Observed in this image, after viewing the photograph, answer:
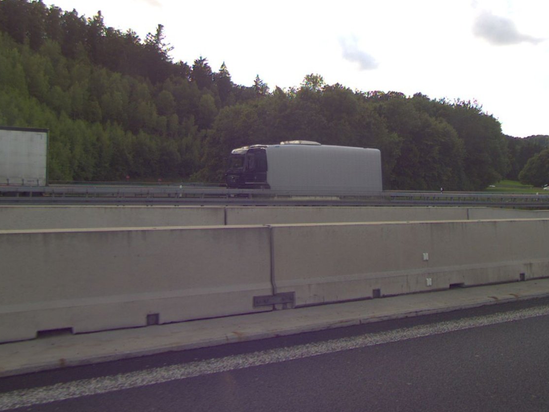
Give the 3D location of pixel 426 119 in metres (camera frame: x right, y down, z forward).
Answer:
(22.36, -12.30, 71.45)

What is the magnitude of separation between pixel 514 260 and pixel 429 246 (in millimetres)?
1831

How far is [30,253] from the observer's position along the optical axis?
433cm

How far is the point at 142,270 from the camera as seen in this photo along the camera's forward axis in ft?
15.8

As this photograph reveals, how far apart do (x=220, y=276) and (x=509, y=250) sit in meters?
5.00

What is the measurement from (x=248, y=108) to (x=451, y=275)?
5252 centimetres

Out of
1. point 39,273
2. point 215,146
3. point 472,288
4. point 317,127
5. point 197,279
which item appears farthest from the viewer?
point 215,146

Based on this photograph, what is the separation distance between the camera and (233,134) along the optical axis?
6100cm

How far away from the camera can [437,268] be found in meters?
6.86

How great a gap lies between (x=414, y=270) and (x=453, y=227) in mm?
1025

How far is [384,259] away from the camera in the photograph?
21.2 ft

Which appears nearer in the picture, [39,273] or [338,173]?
[39,273]

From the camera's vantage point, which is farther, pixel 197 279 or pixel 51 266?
pixel 197 279

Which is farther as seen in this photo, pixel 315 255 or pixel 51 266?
pixel 315 255

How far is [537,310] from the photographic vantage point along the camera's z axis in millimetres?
6256

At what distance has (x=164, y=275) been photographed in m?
4.92

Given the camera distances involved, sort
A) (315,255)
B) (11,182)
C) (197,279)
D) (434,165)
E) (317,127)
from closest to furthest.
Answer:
1. (197,279)
2. (315,255)
3. (11,182)
4. (317,127)
5. (434,165)

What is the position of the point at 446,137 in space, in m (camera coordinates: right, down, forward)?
(25.55, -9.87, 72.42)

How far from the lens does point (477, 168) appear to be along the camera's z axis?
3142 inches

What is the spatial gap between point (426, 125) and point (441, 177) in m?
7.80

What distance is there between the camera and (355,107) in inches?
2164

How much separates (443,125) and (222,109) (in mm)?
32911

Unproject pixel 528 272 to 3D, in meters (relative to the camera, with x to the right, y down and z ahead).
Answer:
(4.08, 1.02, 7.95)
